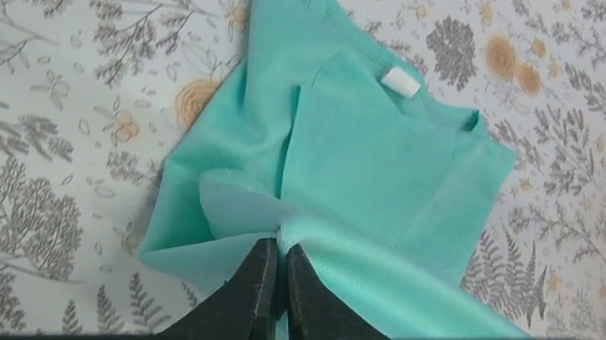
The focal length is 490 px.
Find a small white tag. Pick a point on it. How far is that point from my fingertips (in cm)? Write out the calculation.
Where the fingertips would meet: pixel (278, 254), depth ~ 14.9 cm
Small white tag: pixel (396, 78), depth ~ 36.8 cm
Forward = object depth - fingertip depth = 36.8 - 14.9 = 21.9 cm
Right of the fingertips ~ 8.7 cm
Down from the fingertips ~ -10.6 cm
Distance = sqrt(forward**2 + right**2 + down**2) = sqrt(21.9**2 + 8.7**2 + (-10.6)**2) = 25.8 cm
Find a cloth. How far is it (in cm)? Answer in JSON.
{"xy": [306, 153], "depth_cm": 32.7}
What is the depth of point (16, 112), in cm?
26.1
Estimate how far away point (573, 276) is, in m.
0.465
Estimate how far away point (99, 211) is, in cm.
27.7
